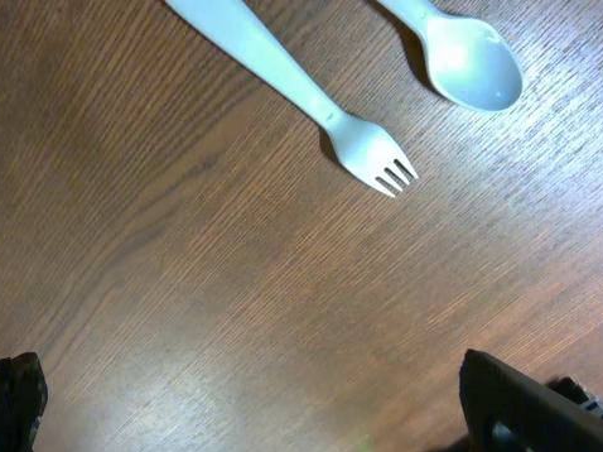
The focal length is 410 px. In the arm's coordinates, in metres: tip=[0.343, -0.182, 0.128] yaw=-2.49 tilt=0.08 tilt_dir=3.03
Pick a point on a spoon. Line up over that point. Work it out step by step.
Spoon: pixel (471, 62)
Going straight down, the gripper lands at: (229, 171)
Error right in the image ≈ 0.110 m
Error up in the image ≈ 0.056 m
Image right, in the arm's axes = (cos(yaw), sin(yaw)) = (cos(-2.49), sin(-2.49)) = (-0.795, -0.606)
Image up, in the arm's axes = (-sin(yaw), cos(yaw)) = (0.606, -0.795)
Move = error right * image right + error up * image up = 0.110 * (-0.795, -0.606) + 0.056 * (0.606, -0.795) = (-0.054, -0.111) m
New position = tip + move = (0.343, -0.182) + (-0.054, -0.111) = (0.289, -0.293) m
Length of the move = sqrt((-0.054)^2 + (-0.111)^2) = 0.123 m
Lined up before the move (within 0.02 m)? 0.123 >= 0.02, so no
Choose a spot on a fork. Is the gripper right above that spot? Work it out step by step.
Fork: pixel (225, 20)
Going straight down, the gripper lands at: (229, 171)
Error right in the image ≈ -0.001 m
Error up in the image ≈ 0.071 m
Image right, in the arm's axes = (cos(yaw), sin(yaw)) = (cos(-2.49), sin(-2.49)) = (-0.795, -0.606)
Image up, in the arm's axes = (-sin(yaw), cos(yaw)) = (0.606, -0.795)
Move = error right * image right + error up * image up = -0.001 * (-0.795, -0.606) + 0.071 * (0.606, -0.795) = (0.044, -0.056) m
New position = tip + move = (0.343, -0.182) + (0.044, -0.056) = (0.387, -0.238) m
Length of the move = sqrt(0.044^2 + (-0.056)^2) = 0.071 m
Lined up (within 0.02 m)? 0.071 >= 0.02, so no
